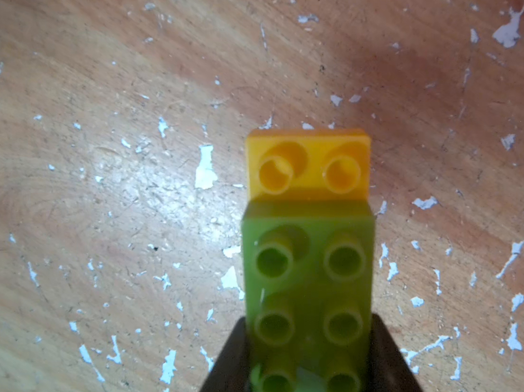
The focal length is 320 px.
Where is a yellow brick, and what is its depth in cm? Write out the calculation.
Position in the image: (301, 165)
Edge pixels: (247, 165), (368, 164)
Apparent span = √((368 - 247)² + (165 - 164)²) = 121 px
Physical span ≈ 2.9 cm
Distance from the camera = focal length · physical span / apparent span = 320 · 2.9 / 121 = 7.7 cm
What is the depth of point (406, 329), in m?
0.16
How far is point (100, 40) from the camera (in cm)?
12.9
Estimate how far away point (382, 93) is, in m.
0.14
